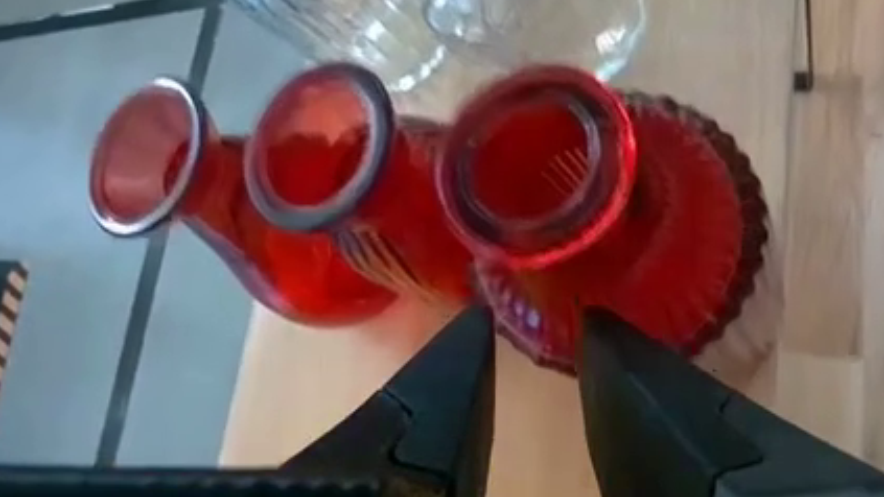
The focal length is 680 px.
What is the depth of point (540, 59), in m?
0.214
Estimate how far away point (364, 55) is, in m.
0.236
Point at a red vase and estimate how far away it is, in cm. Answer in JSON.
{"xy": [166, 172], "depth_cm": 17.2}
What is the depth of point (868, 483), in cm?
4.0
